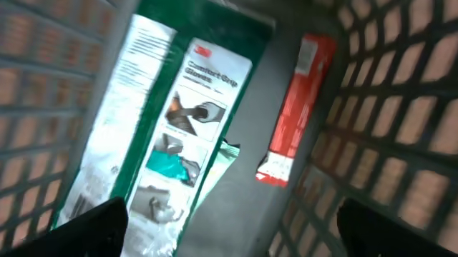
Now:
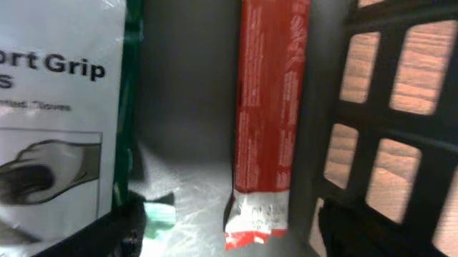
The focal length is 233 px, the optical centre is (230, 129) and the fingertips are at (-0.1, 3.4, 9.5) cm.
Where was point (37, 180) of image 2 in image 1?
[203, 114]
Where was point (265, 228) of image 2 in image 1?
[276, 175]
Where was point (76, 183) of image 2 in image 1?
[213, 120]
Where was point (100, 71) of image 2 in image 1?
[235, 84]
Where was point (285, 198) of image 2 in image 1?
[290, 162]
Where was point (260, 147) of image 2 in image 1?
[285, 133]
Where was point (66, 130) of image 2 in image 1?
[218, 101]
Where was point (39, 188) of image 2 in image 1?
[202, 117]
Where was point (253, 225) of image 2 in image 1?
[271, 171]
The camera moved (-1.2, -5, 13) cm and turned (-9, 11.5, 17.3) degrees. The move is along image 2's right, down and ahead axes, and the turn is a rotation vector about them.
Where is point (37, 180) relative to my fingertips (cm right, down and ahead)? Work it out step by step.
Match in image 1: (203, 114)
Lens distortion: small
Corrected for the turn = (203, 114) rotated by (9, -11.5, -17.3) degrees = (144, 92)
Shift in x = 144 - 37 = 107 px
Pixels from centre = 144 - 230 = -86 px
Depth = (focal length * move right - pixels from centre * move ahead) / shift = (233 * (-1.2) - (-86) * 13) / 107 = (-279.6 - (-1118)) / 107 = 838.4 / 107 = 7.8 cm
Right of the camera = (x - centre x) * depth / focal length = (37 - 230) * 7.8 / 233 = -6.5 cm
Down from the camera = (y - centre y) * depth / focal length = (180 - 129) * 7.8 / 233 = 1.7 cm
From the fingertips = (right, down, depth) - fingertips = (-6.5, 1.7, 7.8) - (-0.1, 3.4, 9.5) = (-6.4, -1.7, -1.7) cm
Is that point where the fingertips would close? no
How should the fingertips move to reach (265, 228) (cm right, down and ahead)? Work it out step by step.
Match in image 1: (276, 175)
Lens distortion: small
Corrected for the turn = (276, 175) rotated by (9, -11.5, -17.3) degrees = (235, 129)
Shift in y = 129 - 228 = -99 px
Pixels from centre = 129 - 129 = 0 px
Depth = (focal length * move down - pixels from centre * move ahead) / shift = (233 * (-5) - 0 * 13) / (-99) = (-1165 - 0) / (-99) = -1165 / (-99) = 11.8 cm
Right of the camera = (x - centre x) * depth / focal length = (265 - 230) * 11.8 / 233 = 1.8 cm
Down from the camera = (y - centre y) * depth / focal length = (228 - 129) * 11.8 / 233 = 5.0 cm
From the fingertips = (right, down, depth) - fingertips = (1.8, 5.0, 11.8) - (-0.1, 3.4, 9.5) = (1.9, 1.6, 2.3) cm
Is that point where the fingertips would close? no
